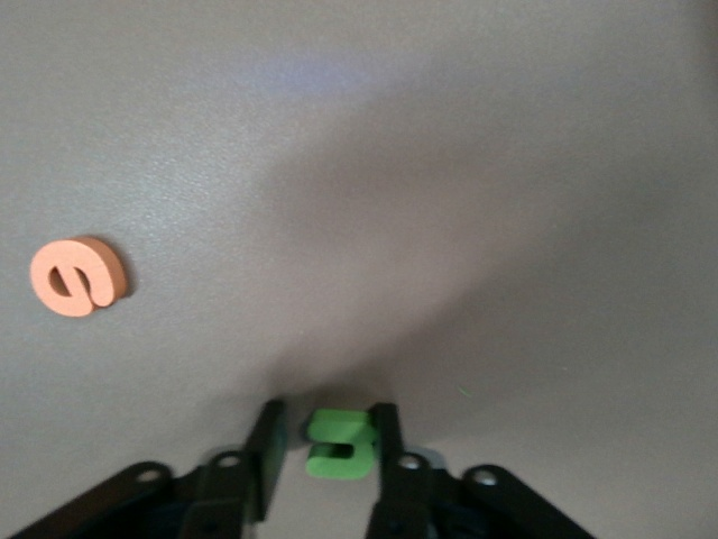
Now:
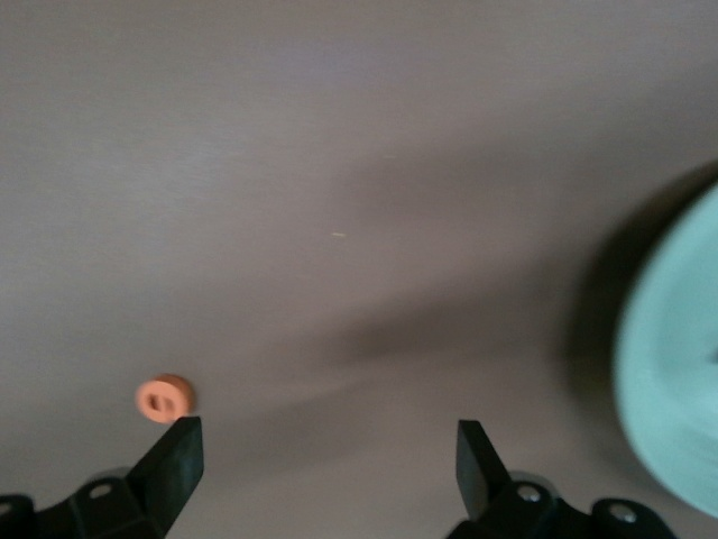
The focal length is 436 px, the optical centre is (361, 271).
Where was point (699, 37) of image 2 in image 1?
out of view
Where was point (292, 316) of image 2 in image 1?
[254, 72]
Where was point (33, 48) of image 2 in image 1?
out of view
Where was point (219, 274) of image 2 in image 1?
[119, 31]
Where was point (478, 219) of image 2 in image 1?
out of view
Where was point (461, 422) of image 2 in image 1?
on the gripper
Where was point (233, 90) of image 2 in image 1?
out of view
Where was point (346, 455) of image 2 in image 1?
[402, 304]
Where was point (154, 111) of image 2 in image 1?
out of view
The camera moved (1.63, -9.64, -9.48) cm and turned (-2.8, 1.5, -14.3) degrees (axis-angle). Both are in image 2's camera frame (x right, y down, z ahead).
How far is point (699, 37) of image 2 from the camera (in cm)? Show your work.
Same point in image 1: out of view, so can't triangulate
Depth by eye ≈ 18.3 cm
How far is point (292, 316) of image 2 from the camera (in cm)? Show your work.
Same point in image 1: (254, 72)
Lens distortion: small
Without the rotation = (254, 72) rotated by (2.8, -1.5, 14.3) degrees = (296, 22)
Disparity in y = 22 − 316 = -294 px
Pixels from centre = 22 − 271 = -249 px
Depth = (focal length × move down − pixels from centre × move ahead) / disparity = (436 × (-9.64) − (-249) × (-9.48)) / (-294) = (-4203.04 − 2360.52) / (-294) = -6563.56 / (-294) = 22.3 cm
